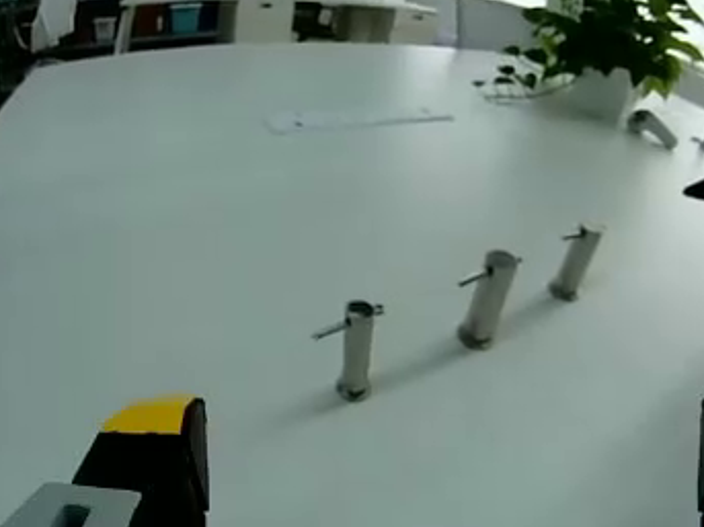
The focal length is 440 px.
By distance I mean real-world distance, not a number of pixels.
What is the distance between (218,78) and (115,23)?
4644 mm

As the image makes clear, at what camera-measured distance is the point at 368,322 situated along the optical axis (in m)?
0.20

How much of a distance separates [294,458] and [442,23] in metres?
4.13

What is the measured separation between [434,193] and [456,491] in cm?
30.2

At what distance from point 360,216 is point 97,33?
5178mm

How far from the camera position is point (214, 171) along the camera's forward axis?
16.62 inches

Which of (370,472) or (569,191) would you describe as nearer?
(370,472)

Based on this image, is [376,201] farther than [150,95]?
No

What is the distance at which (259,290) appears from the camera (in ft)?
0.97

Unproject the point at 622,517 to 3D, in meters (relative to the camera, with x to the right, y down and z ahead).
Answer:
(0.130, 0.141, 0.166)

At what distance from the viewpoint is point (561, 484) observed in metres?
0.19

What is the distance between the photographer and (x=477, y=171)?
483 millimetres

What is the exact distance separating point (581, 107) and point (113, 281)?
0.93 m

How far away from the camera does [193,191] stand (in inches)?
15.25

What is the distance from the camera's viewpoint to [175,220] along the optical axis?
34.8 cm

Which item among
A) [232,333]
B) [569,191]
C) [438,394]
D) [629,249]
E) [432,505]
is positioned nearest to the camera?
[432,505]

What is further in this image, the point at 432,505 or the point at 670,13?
the point at 670,13

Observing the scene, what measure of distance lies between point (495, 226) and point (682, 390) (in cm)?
22.3

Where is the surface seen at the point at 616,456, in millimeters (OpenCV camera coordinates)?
(143, 117, 197)

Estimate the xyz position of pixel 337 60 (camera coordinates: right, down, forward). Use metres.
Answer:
(-0.045, -0.439, 0.876)

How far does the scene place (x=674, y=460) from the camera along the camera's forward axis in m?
0.19

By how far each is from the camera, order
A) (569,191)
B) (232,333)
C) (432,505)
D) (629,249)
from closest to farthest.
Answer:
1. (432,505)
2. (232,333)
3. (629,249)
4. (569,191)

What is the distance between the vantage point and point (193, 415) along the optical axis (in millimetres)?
109
